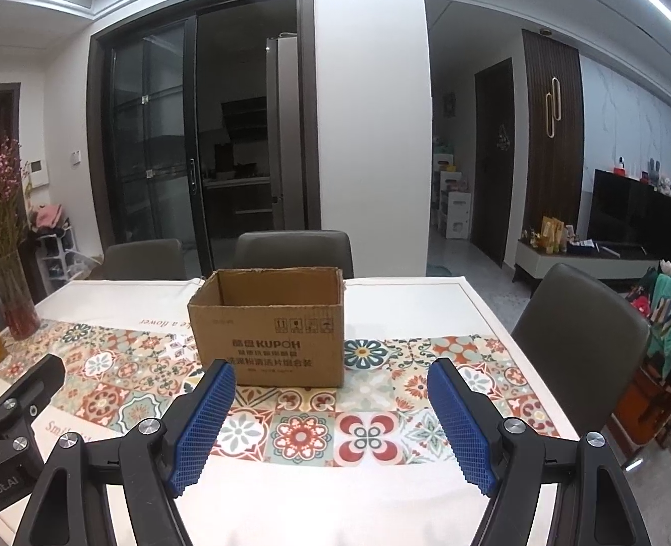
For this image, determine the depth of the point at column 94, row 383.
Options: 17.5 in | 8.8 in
17.5 in
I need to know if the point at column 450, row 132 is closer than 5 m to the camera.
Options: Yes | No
Yes
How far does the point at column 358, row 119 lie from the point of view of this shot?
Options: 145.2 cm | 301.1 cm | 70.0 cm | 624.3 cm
145.2 cm
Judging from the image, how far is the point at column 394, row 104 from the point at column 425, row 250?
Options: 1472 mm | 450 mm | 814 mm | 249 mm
814 mm
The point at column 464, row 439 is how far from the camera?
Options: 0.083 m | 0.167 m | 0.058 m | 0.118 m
0.083 m
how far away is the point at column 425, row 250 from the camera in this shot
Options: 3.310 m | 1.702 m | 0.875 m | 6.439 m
1.702 m
